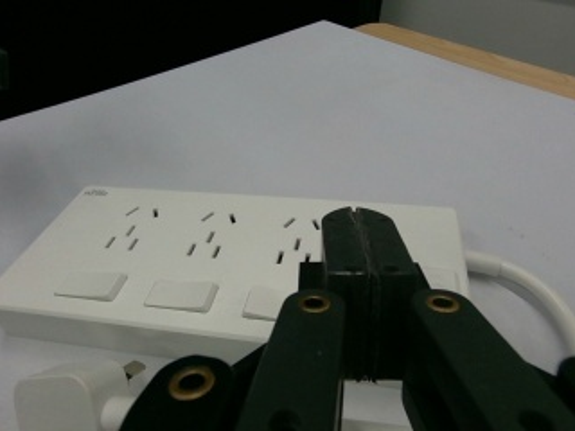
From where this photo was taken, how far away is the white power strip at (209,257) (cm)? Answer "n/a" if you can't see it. 18.4 centimeters.
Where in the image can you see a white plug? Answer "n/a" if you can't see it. (74,395)
